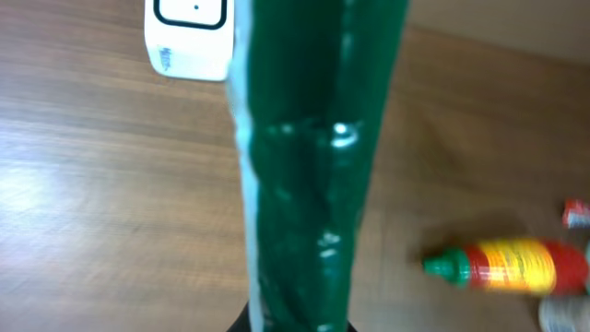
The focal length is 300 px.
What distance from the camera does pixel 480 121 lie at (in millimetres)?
434

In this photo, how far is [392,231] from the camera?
360 mm

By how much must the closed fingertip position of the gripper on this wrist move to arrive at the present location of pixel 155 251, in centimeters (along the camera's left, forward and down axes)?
(13.9, 20.8, 5.3)

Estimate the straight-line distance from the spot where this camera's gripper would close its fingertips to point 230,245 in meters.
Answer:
0.239

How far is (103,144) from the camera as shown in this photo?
321mm

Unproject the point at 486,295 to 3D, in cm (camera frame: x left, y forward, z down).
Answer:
(-23.7, 36.2, 15.9)

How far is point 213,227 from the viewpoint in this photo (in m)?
0.321

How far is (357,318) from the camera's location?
12.78 inches

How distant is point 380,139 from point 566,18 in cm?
33.1

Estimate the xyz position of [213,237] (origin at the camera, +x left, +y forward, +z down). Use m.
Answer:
(0.084, 0.318, 0.077)

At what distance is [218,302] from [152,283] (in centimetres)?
6.8

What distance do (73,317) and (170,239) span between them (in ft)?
0.347

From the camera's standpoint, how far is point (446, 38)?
1.521ft

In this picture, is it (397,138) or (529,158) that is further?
(529,158)

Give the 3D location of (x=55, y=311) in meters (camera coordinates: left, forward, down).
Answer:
(0.218, 0.273, 0.134)

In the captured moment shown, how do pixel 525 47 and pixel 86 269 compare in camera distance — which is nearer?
pixel 86 269

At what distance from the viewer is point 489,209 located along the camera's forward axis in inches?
15.60

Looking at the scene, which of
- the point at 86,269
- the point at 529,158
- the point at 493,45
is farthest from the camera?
the point at 493,45

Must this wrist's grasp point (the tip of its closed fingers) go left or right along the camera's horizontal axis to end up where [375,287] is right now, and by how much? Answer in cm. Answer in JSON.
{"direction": "right", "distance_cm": 9.5}

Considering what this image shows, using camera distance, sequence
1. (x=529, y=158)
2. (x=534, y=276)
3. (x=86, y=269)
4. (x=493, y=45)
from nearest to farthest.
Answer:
1. (x=86, y=269)
2. (x=534, y=276)
3. (x=529, y=158)
4. (x=493, y=45)

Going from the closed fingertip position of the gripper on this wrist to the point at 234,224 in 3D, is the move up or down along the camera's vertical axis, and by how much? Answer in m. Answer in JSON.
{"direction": "down", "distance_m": 0.030}

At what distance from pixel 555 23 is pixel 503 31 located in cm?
6.4

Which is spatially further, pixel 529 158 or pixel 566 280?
pixel 529 158

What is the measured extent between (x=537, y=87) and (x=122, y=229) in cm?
62.4

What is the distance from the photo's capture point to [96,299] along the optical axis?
28.2 centimetres

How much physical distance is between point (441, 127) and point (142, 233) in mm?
398

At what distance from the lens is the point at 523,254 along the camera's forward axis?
327 millimetres
